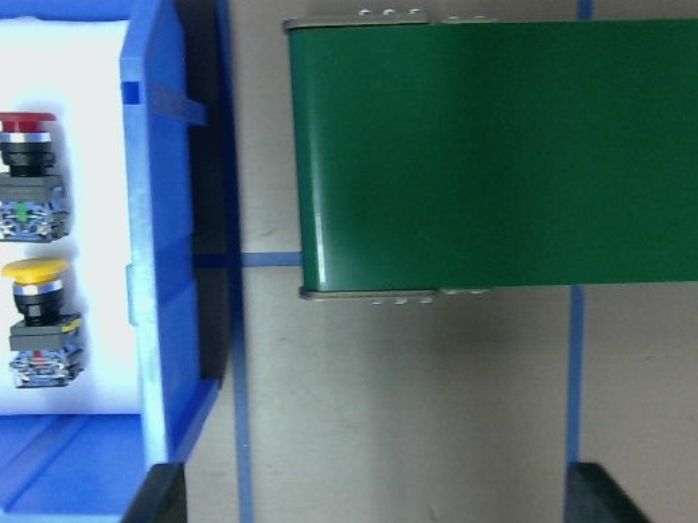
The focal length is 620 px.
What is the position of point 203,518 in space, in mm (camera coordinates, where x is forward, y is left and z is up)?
(459, 107, -189)

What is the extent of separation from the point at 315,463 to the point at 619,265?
0.814 ft

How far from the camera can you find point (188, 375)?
39.7cm

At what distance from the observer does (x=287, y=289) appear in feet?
1.42

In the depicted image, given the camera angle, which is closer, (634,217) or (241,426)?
(634,217)

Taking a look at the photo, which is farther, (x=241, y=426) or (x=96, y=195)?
(x=241, y=426)

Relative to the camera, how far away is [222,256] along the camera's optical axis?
1.403 feet

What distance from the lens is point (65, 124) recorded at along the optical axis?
39.1 cm

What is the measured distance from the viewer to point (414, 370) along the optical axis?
44.6cm

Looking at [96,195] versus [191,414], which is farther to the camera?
[96,195]

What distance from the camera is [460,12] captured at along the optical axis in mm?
408

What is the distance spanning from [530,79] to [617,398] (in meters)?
0.24

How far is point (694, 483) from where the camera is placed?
46.5 centimetres

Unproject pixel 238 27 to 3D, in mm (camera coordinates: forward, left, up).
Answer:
(404, 72, 153)

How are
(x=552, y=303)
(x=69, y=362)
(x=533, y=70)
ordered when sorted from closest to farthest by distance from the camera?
(x=533, y=70) < (x=69, y=362) < (x=552, y=303)

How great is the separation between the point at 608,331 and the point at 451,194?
6.93 inches

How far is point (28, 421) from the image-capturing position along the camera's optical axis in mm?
413

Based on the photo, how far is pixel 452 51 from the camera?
34.5cm

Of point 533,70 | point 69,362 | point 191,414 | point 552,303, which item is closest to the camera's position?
point 533,70

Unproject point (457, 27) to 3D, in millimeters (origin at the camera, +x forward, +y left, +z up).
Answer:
(343, -60, 129)

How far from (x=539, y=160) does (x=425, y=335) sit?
14.9 cm

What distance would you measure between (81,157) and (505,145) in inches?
10.34

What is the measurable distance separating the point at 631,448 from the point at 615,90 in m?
0.26
